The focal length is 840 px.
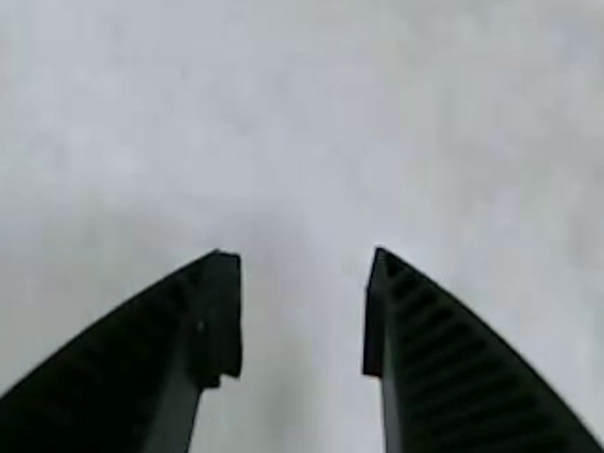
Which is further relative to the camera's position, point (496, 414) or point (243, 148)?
point (243, 148)

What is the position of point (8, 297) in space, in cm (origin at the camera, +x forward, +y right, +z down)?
(16.3, -5.7, 1.4)

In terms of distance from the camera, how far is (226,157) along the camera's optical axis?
0.159 meters

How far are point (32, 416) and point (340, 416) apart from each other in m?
0.066

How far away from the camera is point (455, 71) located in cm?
15.4

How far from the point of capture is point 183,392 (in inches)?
4.43

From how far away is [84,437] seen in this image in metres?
0.094

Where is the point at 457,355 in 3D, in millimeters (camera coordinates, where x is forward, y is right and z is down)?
(108, 20, 16)

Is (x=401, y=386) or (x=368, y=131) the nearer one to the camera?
(x=401, y=386)

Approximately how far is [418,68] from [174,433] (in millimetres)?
82

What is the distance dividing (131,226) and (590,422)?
0.289 ft

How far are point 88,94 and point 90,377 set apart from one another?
7.7cm

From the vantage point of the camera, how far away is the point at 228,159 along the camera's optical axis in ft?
0.522

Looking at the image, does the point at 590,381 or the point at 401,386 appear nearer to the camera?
the point at 401,386

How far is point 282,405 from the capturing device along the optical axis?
0.500 ft

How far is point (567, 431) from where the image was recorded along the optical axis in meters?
0.094

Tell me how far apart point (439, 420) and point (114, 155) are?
0.091 meters

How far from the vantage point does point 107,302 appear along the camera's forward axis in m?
0.160

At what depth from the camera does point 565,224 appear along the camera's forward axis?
5.84 inches

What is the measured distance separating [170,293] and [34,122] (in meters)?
0.063

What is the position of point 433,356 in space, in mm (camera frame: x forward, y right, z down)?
(108, 17, 16)
